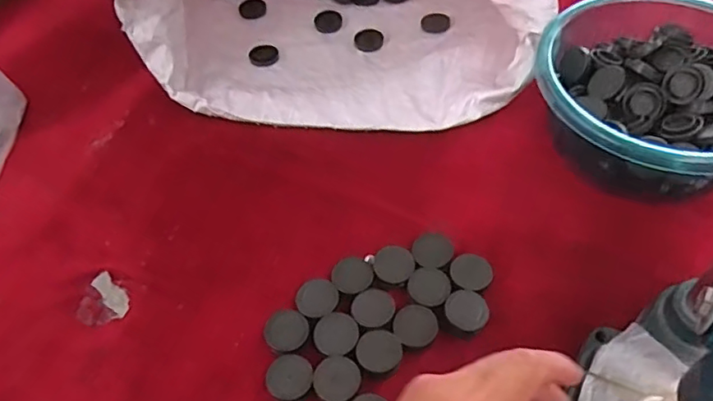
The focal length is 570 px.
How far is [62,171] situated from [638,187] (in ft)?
1.75

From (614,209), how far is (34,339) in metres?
0.49

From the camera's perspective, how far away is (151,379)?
1.399 feet

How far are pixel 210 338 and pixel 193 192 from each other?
144 mm

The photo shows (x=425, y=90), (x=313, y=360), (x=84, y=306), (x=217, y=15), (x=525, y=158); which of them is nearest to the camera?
(x=313, y=360)

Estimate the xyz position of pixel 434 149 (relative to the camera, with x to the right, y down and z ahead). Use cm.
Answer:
(7.4, -4.9, 53.8)

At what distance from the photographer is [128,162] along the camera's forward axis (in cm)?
54.8

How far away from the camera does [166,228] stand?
0.51m

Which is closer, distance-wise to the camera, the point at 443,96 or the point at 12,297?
the point at 12,297

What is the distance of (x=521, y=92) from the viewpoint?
543 mm

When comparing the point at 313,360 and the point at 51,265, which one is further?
the point at 51,265

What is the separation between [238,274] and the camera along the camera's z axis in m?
0.47

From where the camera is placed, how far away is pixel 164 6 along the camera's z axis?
566 mm

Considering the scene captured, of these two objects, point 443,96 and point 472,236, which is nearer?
point 472,236

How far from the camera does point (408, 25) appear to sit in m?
0.66

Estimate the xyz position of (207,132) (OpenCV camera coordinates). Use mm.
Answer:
(-149, -68, 564)

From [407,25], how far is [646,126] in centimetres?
30.2

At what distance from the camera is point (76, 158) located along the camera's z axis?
1.855ft

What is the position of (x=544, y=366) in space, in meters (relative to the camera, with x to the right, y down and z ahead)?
(0.098, 0.086, 0.294)

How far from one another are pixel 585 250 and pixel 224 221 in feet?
1.02

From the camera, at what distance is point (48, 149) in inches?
21.97

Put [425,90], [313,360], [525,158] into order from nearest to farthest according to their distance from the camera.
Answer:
[313,360]
[525,158]
[425,90]
